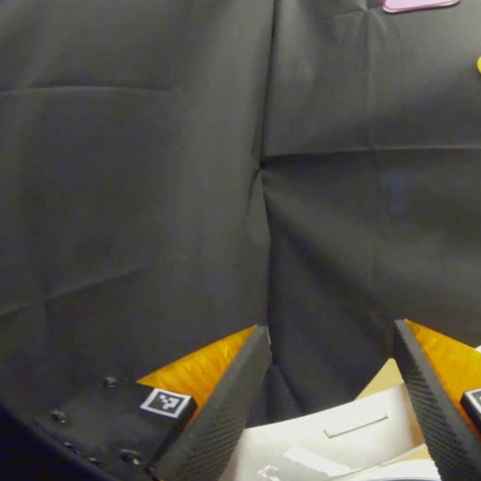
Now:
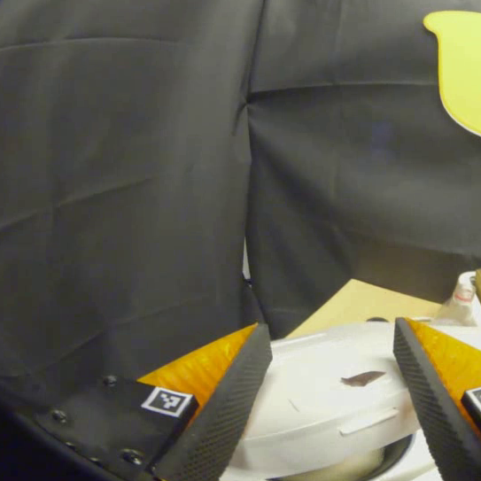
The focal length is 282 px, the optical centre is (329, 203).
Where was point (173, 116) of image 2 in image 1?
[172, 188]
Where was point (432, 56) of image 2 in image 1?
out of view
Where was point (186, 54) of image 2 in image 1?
[184, 108]
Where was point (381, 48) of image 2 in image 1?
[424, 100]
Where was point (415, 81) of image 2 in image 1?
[470, 145]
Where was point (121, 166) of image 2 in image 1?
[114, 253]
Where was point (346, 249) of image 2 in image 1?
[384, 331]
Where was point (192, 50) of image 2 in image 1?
[191, 103]
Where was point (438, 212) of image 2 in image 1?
out of view
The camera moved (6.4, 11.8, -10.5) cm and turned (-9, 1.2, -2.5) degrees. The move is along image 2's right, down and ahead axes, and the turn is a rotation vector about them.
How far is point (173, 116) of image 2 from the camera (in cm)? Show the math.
Match in image 1: (172, 188)
Lens distortion: too large to triangulate
Depth ≈ 59.5 cm
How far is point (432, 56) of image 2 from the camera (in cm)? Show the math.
Match in image 1: out of view, so can't triangulate
Depth ≈ 50.7 cm
